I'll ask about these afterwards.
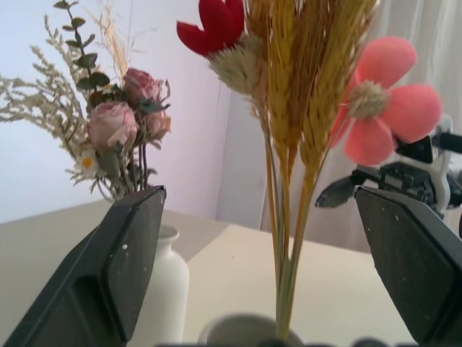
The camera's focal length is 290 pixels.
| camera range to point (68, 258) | 0.062 metres |
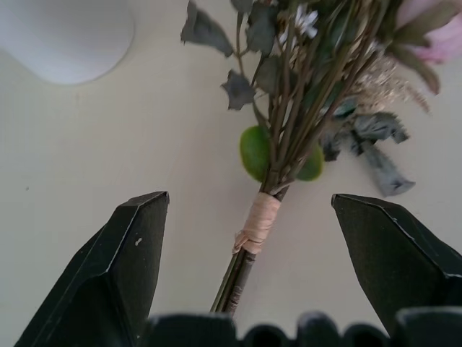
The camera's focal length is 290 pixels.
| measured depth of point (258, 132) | 0.141 metres |
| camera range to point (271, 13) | 0.136 metres |
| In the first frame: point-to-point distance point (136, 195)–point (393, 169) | 0.272 metres |
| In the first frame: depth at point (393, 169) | 0.280 metres |
